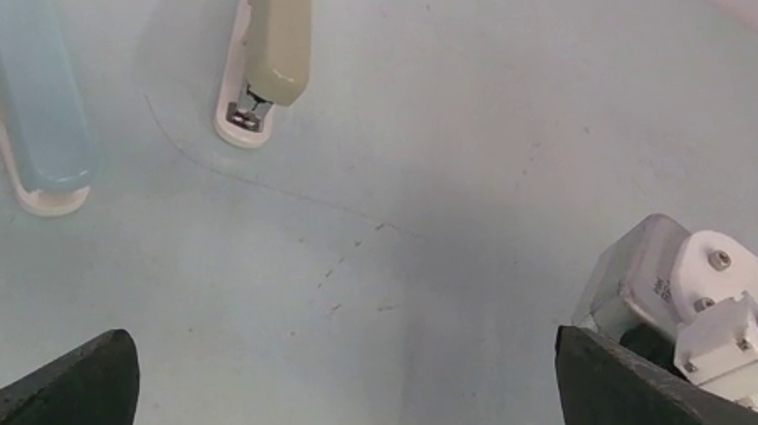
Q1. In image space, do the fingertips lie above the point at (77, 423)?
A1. Yes.

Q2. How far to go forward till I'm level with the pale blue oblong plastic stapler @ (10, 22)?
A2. The pale blue oblong plastic stapler is 17.5 centimetres ahead.

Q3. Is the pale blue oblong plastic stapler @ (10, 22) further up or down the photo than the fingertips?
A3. In the photo, the pale blue oblong plastic stapler @ (10, 22) appears further up.

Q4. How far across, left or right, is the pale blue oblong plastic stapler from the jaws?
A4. Close to 13.4 centimetres to the left.

